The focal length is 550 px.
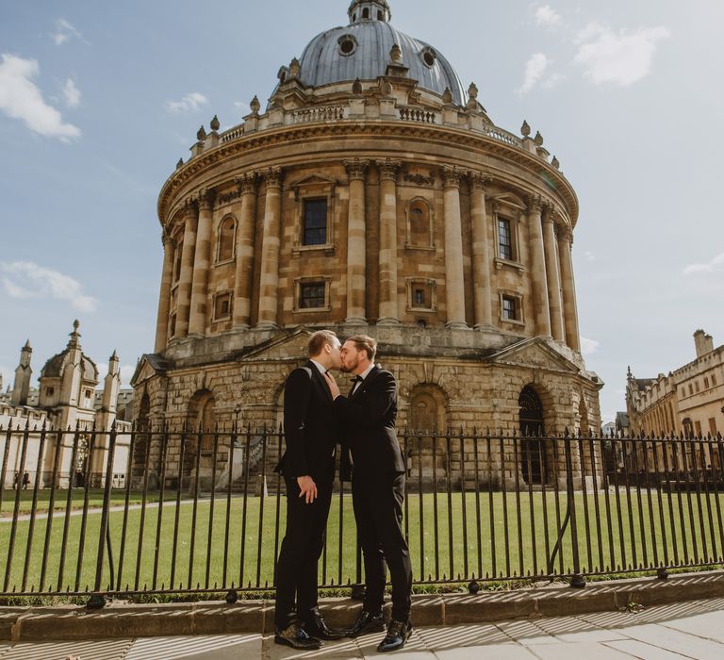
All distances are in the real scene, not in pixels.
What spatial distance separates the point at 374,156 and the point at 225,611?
77.4 ft

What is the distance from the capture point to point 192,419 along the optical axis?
25250 mm

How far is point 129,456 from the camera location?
6352mm

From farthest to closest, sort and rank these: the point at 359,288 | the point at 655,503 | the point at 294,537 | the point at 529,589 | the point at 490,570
the point at 359,288, the point at 655,503, the point at 490,570, the point at 529,589, the point at 294,537

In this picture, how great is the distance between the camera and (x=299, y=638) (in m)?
4.56

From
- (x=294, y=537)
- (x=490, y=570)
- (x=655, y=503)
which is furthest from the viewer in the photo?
(x=655, y=503)

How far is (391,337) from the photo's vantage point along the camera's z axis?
76.7 ft

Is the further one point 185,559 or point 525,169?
point 525,169

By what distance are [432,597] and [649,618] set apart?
216 cm

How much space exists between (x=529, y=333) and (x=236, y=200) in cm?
1607

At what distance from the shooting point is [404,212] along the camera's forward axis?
2620cm

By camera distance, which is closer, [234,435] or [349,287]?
[234,435]

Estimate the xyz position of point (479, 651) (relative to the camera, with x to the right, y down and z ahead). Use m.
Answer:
(0.97, 2.66, 4.58)

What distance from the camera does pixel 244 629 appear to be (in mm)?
5094

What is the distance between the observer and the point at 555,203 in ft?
100

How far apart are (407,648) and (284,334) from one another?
1932 centimetres

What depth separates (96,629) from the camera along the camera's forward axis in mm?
4953

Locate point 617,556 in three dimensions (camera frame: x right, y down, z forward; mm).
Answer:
(3899, 3454, 8430)

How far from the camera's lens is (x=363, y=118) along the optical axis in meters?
25.9

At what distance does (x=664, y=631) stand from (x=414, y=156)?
78.3 ft

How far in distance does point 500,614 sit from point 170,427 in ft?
76.3

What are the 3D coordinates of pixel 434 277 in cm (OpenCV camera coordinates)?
(334, -243, 2566)
